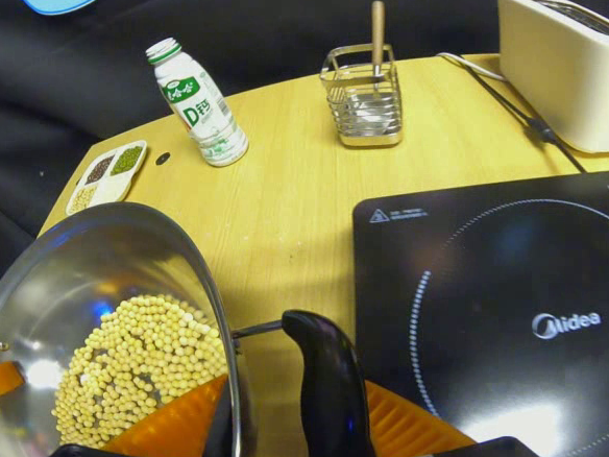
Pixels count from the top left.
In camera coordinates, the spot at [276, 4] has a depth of 504 mm.
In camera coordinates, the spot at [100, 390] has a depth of 186 mm.
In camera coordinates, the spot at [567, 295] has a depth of 162 mm.
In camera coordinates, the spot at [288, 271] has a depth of 309 mm.
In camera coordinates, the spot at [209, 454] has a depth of 73 mm.
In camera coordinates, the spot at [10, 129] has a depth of 572 mm.
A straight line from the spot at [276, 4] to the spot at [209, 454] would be 708 mm long.
